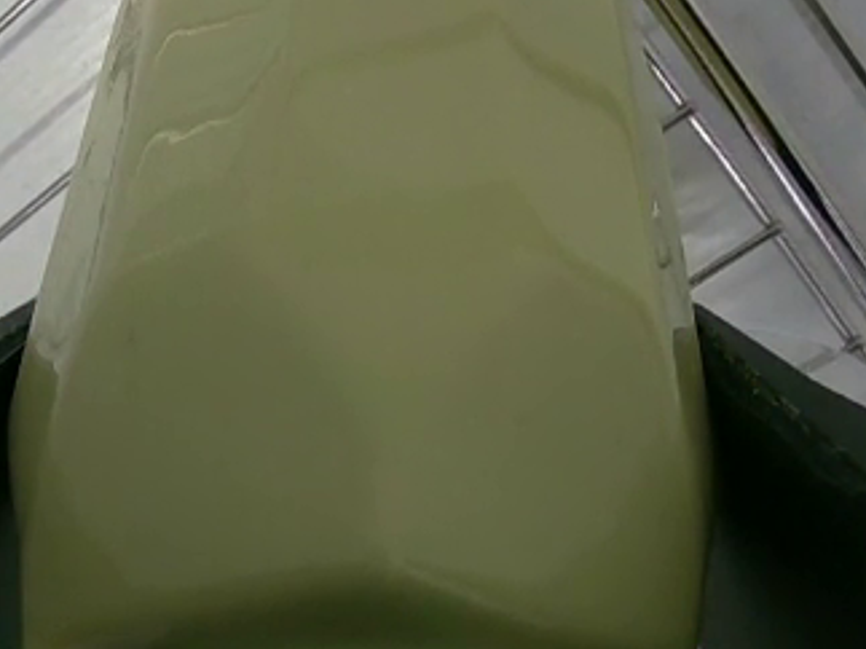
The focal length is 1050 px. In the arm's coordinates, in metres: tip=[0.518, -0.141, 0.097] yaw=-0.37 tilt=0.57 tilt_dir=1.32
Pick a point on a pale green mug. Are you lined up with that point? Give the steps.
Pale green mug: pixel (371, 159)
Going straight down, the gripper lands at: (377, 319)
Gap right in the image: about 0.004 m
Gap up in the image: about 0.034 m
Image right, in the arm's axes = (cos(yaw), sin(yaw)) = (cos(-0.37), sin(-0.37)) = (0.932, -0.362)
Image up, in the arm's axes = (-sin(yaw), cos(yaw)) = (0.362, 0.932)
Move = gap right * image right + gap up * image up = 0.004 * (0.932, -0.362) + 0.034 * (0.362, 0.932) = (0.016, 0.030) m
New position = tip + move = (0.518, -0.141) + (0.016, 0.030) = (0.534, -0.111) m
Distance to move = sqrt(0.016^2 + 0.030^2) = 0.034 m
Lined up (within 0.02 m)? 0.034 >= 0.02, so no
